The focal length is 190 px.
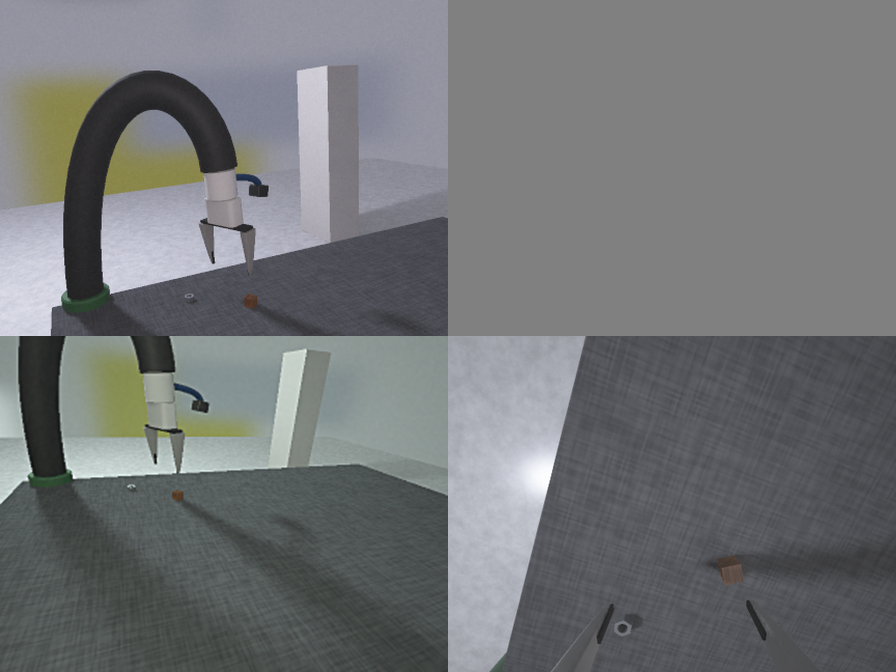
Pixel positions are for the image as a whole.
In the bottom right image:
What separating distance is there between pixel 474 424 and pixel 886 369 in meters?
1.227

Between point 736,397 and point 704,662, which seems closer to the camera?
point 736,397

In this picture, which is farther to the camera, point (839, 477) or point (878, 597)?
point (878, 597)

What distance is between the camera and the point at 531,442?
834 mm

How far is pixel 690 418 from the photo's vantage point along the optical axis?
0.163 metres

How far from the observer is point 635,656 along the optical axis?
20.7 cm

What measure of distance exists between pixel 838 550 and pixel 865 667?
0.494ft

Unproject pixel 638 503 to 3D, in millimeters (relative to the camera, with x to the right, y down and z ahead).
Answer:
(-31, 0, 176)

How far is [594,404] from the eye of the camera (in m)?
0.160

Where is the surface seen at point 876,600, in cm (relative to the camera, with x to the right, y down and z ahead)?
(21.2, 10.0, 20.0)

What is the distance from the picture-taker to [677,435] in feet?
0.544

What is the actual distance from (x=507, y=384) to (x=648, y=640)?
1.076m

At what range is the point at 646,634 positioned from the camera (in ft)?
0.663

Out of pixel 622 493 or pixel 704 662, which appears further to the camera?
pixel 704 662

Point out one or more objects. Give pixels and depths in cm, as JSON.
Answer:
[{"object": "nut", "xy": [623, 628], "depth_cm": 19.6}, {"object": "cube", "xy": [730, 570], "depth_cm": 17.1}]

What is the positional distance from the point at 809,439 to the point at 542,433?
0.975 metres

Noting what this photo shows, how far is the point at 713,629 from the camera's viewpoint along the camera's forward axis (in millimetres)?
203

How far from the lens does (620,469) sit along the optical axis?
0.558 feet
